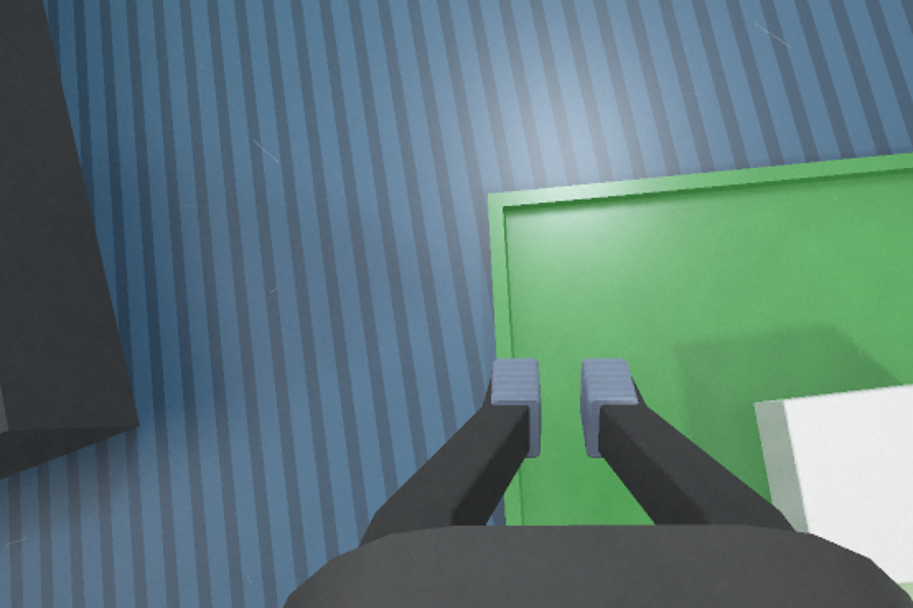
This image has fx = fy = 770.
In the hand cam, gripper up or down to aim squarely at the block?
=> down
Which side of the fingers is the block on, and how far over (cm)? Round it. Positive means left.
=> -10
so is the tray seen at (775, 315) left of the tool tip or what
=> No
